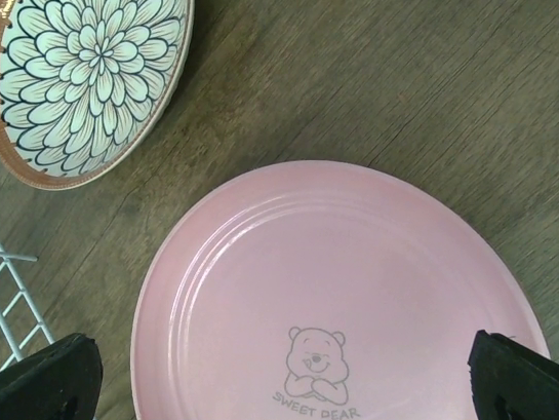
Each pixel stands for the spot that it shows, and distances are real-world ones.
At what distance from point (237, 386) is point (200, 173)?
5.13 inches

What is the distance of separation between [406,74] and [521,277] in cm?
11.4

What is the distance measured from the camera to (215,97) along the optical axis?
0.258 m

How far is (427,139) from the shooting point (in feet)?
0.660

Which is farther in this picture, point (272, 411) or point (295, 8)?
point (295, 8)

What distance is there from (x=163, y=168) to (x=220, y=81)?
0.070 meters

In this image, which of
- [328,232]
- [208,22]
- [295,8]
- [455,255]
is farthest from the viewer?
[208,22]

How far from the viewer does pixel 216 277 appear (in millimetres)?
218

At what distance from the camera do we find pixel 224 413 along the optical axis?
218 millimetres

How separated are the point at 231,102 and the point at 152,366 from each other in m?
0.164

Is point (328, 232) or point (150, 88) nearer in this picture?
point (328, 232)

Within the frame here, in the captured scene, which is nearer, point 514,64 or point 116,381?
point 514,64

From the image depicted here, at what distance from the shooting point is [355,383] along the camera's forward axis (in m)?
0.192

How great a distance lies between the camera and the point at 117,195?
0.289 m

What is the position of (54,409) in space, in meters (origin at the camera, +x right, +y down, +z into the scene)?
(-0.044, 0.039, 0.076)

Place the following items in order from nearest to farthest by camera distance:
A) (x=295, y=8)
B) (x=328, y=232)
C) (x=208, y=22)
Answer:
(x=328, y=232) → (x=295, y=8) → (x=208, y=22)

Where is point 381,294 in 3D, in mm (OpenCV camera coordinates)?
(48, 40, 189)

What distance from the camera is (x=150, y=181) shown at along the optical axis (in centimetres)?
27.7

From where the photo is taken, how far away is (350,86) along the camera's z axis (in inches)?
8.69

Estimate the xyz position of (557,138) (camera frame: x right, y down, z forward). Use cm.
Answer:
(12.4, -3.2, 17.7)

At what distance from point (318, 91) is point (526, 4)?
107 mm

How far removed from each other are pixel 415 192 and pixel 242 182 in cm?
8.0

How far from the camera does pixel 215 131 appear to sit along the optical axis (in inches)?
10.10
